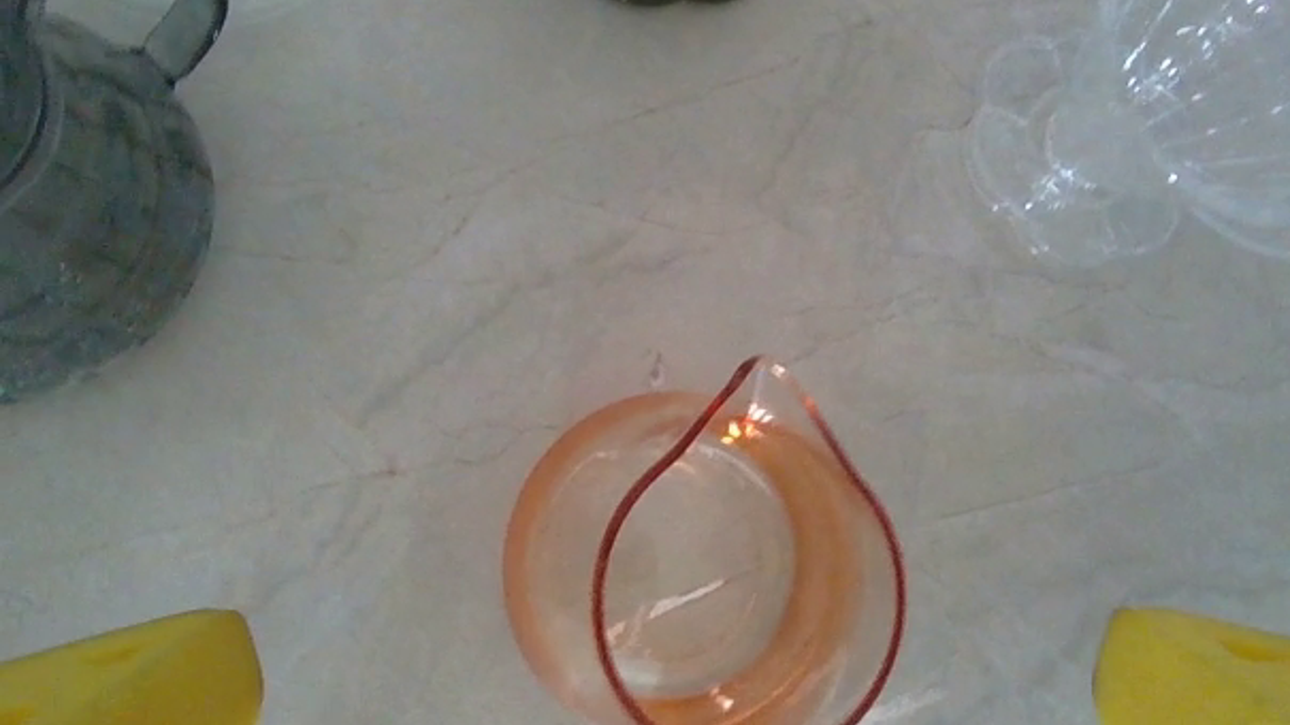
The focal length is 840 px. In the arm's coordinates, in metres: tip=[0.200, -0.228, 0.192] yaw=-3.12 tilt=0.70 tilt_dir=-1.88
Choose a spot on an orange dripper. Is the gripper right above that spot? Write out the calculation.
Orange dripper: pixel (704, 619)
Spot straight below the gripper: (523, 563)
Error right in the image ≈ 0.058 m
Error up in the image ≈ -0.018 m
Image right, in the arm's axes = (cos(yaw), sin(yaw)) = (cos(-3.12), sin(-3.12)) = (-1.000, -0.022)
Image up, in the arm's axes = (-sin(yaw), cos(yaw)) = (0.022, -1.000)
Move = error right × image right + error up × image up = 0.058 × (-1.000, -0.022) + (-0.018) × (0.022, -1.000) = (-0.058, 0.017) m
Goal = tip + move = (0.200, -0.228) + (-0.058, 0.017) = (0.142, -0.211) m
Length of the move = √((-0.058)² + 0.017²) = 0.060 m
Lined up (within 0.02 m)? 0.060 ≥ 0.02, so no
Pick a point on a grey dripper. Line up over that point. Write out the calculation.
Grey dripper: pixel (97, 233)
Spot straight below the gripper: (523, 563)
Error right in the image ≈ -0.109 m
Error up in the image ≈ 0.081 m
Image right, in the arm's axes = (cos(yaw), sin(yaw)) = (cos(-3.12), sin(-3.12)) = (-1.000, -0.022)
Image up, in the arm's axes = (-sin(yaw), cos(yaw)) = (0.022, -1.000)
Move = error right × image right + error up × image up = -0.109 × (-1.000, -0.022) + 0.081 × (0.022, -1.000) = (0.111, -0.079) m
Goal = tip + move = (0.200, -0.228) + (0.111, -0.079) = (0.311, -0.307) m
Length of the move = √(0.111² + (-0.079)²) = 0.136 m
Already lined up (within 0.02 m)? 0.136 ≥ 0.02, so no
